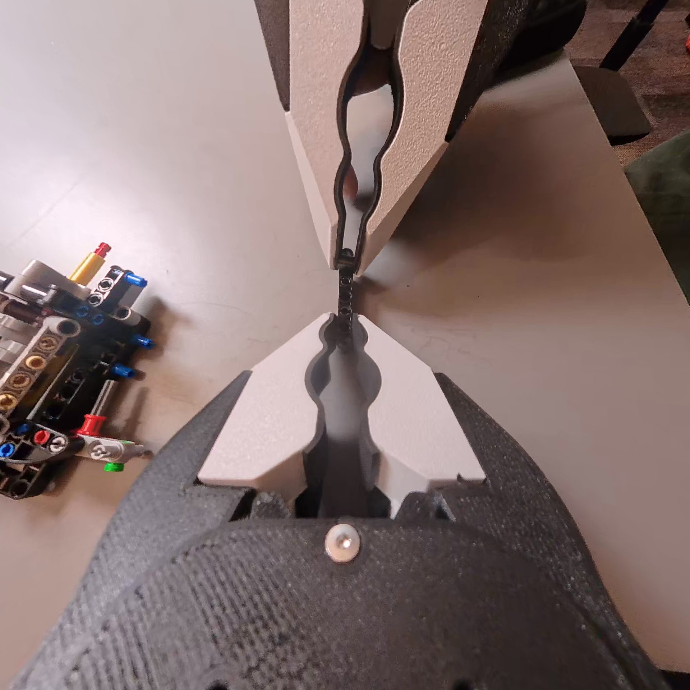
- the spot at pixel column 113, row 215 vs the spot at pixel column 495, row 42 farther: The spot at pixel column 113, row 215.
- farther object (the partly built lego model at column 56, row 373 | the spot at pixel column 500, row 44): The partly built lego model at column 56, row 373.
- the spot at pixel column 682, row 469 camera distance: 14.1 cm.
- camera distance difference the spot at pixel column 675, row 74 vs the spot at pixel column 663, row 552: 124.7 cm.
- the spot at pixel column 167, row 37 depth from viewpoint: 21.6 cm.
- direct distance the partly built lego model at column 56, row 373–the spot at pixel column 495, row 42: 20.8 cm.
